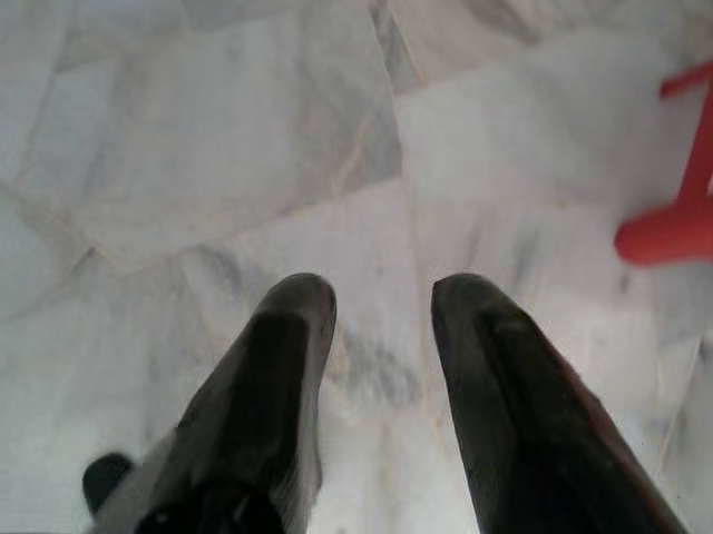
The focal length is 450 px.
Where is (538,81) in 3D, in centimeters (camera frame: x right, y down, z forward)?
(32.9, -32.4, 79.8)

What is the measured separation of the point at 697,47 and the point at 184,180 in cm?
97.4

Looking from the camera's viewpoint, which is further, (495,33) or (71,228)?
(495,33)

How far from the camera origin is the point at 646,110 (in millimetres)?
834

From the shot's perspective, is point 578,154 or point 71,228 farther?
point 578,154

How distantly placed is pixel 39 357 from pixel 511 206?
0.723 m

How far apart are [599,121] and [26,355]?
99.7 centimetres

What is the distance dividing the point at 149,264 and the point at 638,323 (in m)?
0.746

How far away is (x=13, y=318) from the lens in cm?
61.8

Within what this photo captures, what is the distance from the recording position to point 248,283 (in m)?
0.651

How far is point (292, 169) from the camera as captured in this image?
68.2cm

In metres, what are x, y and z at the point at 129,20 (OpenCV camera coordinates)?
(-0.385, -0.415, 0.764)

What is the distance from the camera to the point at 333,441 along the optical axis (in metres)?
0.626

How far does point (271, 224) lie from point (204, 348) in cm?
20.2

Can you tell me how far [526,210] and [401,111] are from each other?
254mm

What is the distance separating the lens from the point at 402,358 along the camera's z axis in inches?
25.65

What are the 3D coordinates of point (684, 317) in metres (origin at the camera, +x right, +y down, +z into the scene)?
(0.522, 0.087, 0.705)

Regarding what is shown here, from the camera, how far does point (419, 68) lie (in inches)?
28.90

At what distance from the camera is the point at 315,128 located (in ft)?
2.281

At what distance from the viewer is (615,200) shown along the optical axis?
76.2 centimetres
